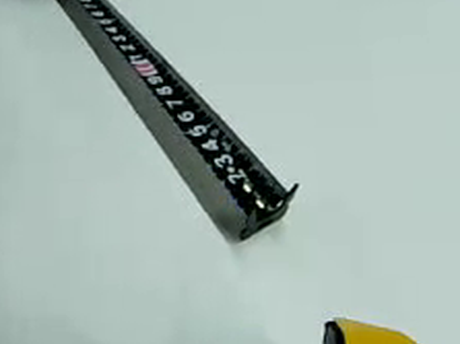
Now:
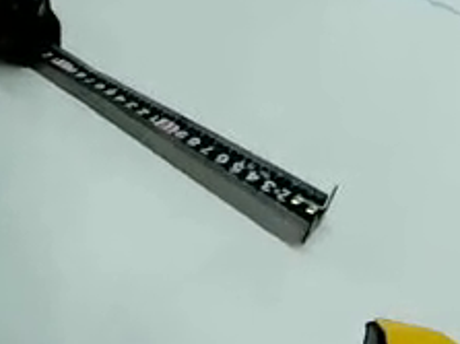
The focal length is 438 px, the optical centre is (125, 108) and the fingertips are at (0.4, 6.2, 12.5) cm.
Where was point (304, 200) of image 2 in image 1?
[255, 191]
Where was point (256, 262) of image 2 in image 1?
[187, 250]
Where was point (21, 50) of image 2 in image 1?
out of view
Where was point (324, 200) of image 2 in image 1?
[280, 198]
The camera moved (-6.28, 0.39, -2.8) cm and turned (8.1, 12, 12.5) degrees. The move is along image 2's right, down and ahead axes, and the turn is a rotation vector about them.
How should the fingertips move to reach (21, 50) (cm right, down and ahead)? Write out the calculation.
Same point in image 1: out of view, so can't triangulate
Depth ≈ 32.2 cm
Right of the camera ≈ -7.9 cm
Down from the camera ≈ -4.4 cm
Offset = (right, down, depth) - fingertips = (-7.9, -4.4, 32.2) - (0.4, 6.2, 12.5) = (-8.3, -10.6, 19.7) cm
If I closed now, would that point be between the fingertips? no
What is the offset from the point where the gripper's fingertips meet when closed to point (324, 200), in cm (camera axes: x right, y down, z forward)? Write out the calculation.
Same point in image 1: (280, 198)
Lens distortion: too large to triangulate
Depth ≈ 20.2 cm
Right of the camera ≈ 10.1 cm
Down from the camera ≈ 4.7 cm
Offset = (right, down, depth) - fingertips = (10.1, 4.7, 20.2) - (0.4, 6.2, 12.5) = (9.7, -1.5, 7.7) cm
If I closed now, would that point be between the fingertips? no
